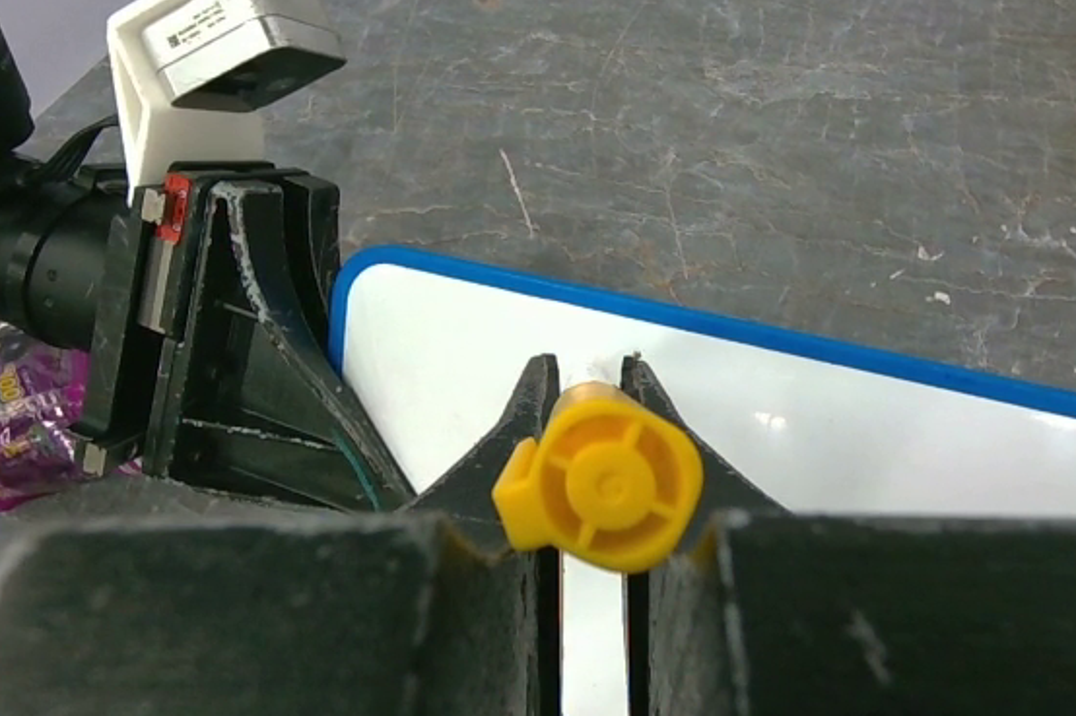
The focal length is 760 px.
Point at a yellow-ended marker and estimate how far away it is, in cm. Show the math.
Pixel: (605, 489)
Edges: (562, 550), (650, 413)
Apparent span = √((650 - 562)² + (550 - 413)²) = 163 px
True span ≈ 1.5 cm
Distance from the camera = focal length · true span / apparent span = 760 · 1.5 / 163 = 7.0 cm
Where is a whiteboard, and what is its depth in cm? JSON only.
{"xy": [838, 427], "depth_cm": 20.4}
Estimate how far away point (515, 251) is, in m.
0.415
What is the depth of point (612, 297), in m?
0.222
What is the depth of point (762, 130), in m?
0.426
